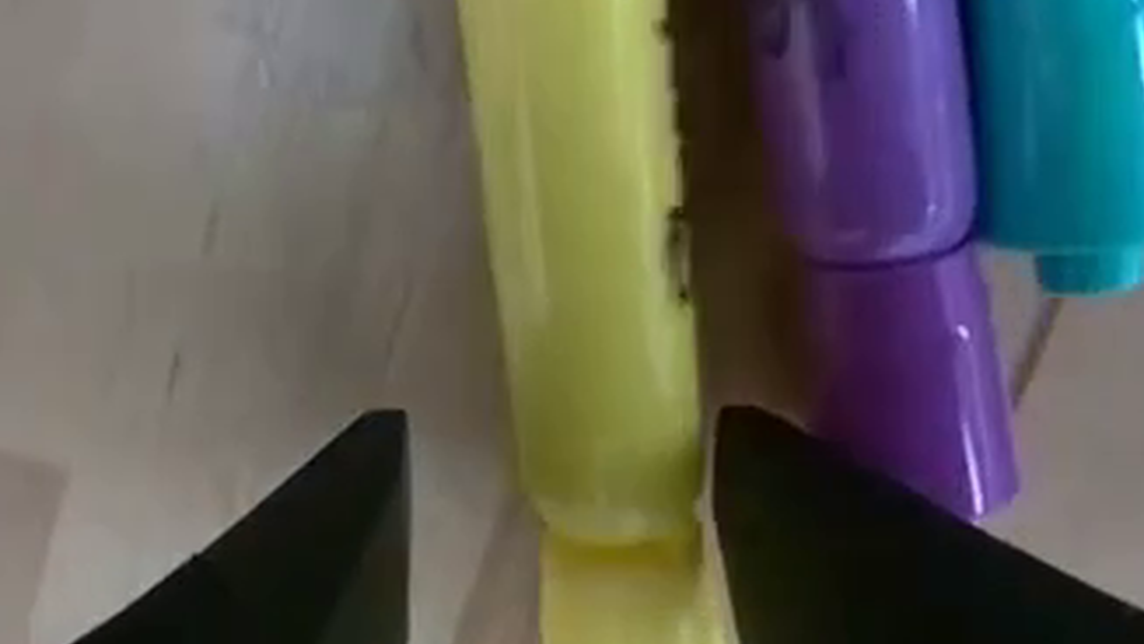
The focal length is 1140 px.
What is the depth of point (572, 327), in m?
0.094
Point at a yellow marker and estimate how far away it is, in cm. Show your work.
Location: (572, 180)
Edge pixels: (489, 239), (680, 218)
Size in the image = √((680 - 489)² + (239 - 218)²) = 192 px
Actual size ≈ 1.6 cm
Distance = focal length · actual size / size in the image = 1140 · 1.6 / 192 = 9.5 cm
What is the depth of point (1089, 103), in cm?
8.9
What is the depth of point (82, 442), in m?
0.114
